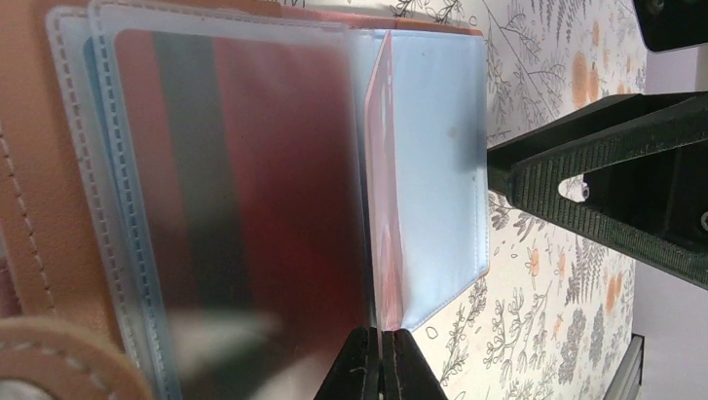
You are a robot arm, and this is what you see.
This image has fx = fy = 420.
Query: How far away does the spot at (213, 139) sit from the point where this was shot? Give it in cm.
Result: 8.7
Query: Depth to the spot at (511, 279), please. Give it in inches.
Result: 8.7
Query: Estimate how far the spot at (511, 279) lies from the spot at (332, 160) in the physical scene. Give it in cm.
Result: 15.2
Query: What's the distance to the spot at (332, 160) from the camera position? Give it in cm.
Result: 11.2
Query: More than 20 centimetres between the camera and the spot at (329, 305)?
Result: No.
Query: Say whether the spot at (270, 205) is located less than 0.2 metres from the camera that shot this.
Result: Yes.
